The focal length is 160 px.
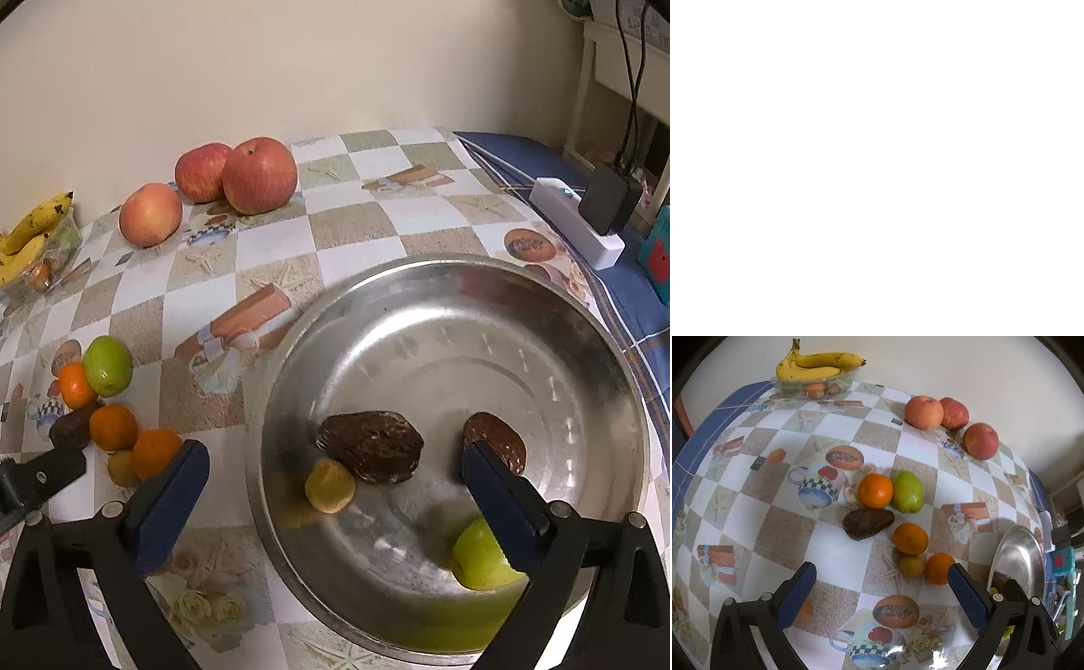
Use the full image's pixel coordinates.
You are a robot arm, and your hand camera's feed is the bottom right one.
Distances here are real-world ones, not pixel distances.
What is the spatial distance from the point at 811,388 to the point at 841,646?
0.416 m

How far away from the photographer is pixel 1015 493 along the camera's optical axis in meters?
0.257

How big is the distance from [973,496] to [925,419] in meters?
0.150

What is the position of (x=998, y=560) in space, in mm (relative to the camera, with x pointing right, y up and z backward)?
(187, -70, -194)

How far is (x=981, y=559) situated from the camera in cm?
19.2

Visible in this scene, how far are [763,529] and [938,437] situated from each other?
319mm

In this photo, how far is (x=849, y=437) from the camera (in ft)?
0.691

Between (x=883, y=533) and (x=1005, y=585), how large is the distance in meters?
0.150

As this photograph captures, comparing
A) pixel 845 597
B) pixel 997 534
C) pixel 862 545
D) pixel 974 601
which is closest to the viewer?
pixel 974 601

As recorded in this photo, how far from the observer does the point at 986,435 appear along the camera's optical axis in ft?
0.713

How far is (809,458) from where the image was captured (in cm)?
18.9

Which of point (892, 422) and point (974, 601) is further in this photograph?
point (892, 422)

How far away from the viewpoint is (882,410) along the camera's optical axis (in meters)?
0.262

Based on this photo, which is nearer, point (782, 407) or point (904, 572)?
point (904, 572)

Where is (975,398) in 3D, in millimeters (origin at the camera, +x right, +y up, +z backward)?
(239, 300, -262)

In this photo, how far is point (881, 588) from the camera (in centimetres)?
15.5

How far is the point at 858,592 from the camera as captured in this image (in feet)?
0.489
